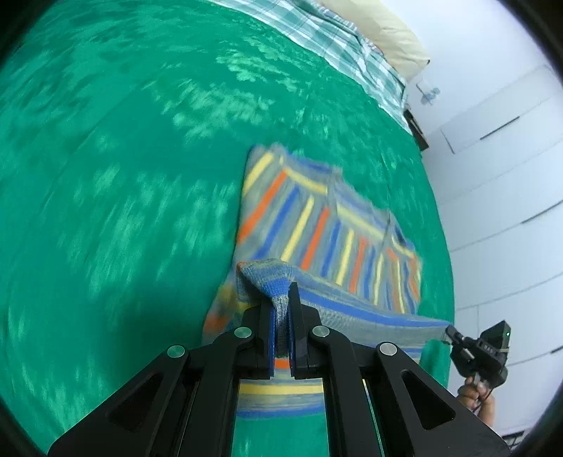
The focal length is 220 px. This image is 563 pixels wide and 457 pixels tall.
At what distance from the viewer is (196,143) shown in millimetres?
227

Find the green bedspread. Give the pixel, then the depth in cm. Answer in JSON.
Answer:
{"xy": [123, 158], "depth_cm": 17.3}

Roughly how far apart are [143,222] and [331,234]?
227 millimetres

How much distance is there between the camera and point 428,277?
0.44 meters

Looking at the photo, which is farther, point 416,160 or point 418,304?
point 416,160

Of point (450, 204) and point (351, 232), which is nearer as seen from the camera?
point (351, 232)

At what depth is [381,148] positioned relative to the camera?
1.755 feet

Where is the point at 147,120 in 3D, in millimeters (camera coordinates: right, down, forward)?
(-155, -133, 199)

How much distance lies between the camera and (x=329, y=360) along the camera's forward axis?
0.06 m

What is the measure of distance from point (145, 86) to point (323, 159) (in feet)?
1.00

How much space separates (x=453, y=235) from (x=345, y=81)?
4.048 feet

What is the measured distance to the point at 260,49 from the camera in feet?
1.36

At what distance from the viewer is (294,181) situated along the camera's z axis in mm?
278

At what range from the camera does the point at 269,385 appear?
0.560ft

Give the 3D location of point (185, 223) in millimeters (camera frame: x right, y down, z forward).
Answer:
(-87, -9, 193)

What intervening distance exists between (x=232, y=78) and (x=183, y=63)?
9.4cm

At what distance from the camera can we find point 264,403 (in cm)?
16.2

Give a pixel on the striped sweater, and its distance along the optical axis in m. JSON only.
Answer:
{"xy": [331, 225], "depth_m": 0.291}

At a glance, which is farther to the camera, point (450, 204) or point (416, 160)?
point (450, 204)
